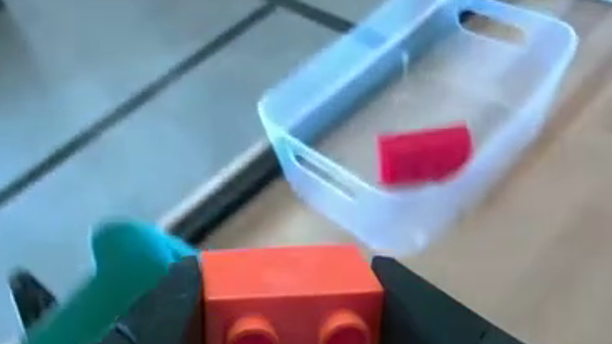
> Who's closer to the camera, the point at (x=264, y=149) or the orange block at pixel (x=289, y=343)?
the orange block at pixel (x=289, y=343)
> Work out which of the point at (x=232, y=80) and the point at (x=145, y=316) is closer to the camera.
the point at (x=145, y=316)
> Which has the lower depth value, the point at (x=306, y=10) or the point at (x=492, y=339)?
the point at (x=492, y=339)
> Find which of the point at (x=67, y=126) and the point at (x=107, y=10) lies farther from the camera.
the point at (x=107, y=10)
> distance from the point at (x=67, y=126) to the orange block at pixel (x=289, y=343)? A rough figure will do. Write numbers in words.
two hundred two centimetres
